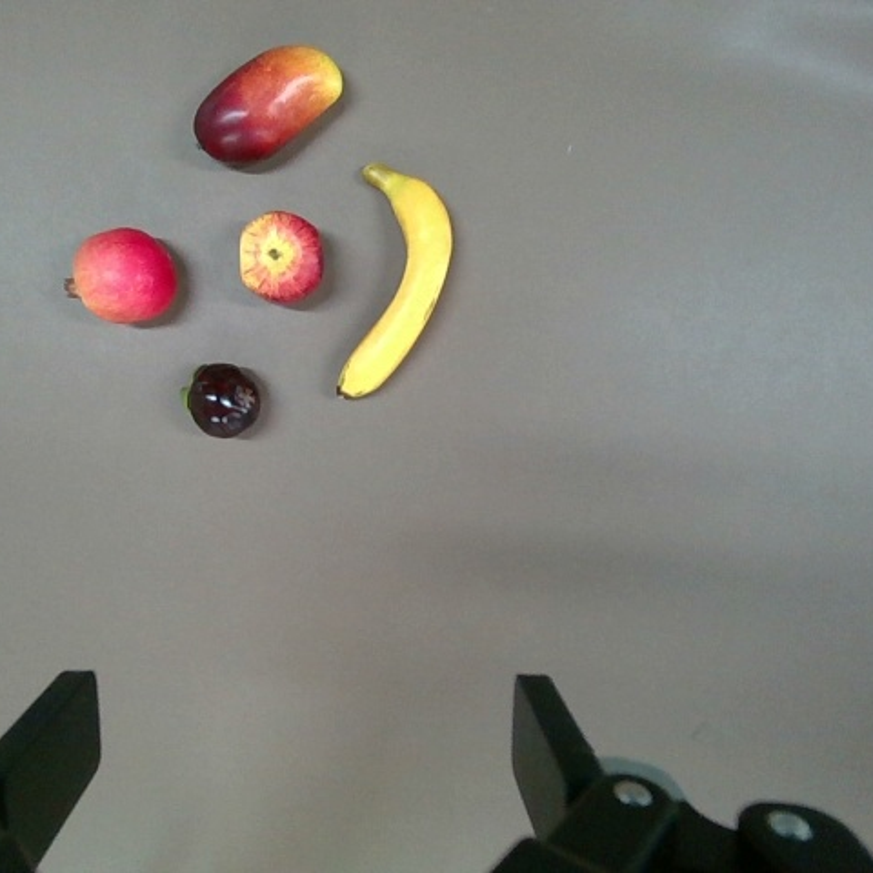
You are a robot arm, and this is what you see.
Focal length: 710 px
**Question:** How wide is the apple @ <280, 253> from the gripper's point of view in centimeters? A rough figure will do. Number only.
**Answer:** 6

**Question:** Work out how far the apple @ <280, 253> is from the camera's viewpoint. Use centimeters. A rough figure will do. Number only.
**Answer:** 54

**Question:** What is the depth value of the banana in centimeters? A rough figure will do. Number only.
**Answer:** 56

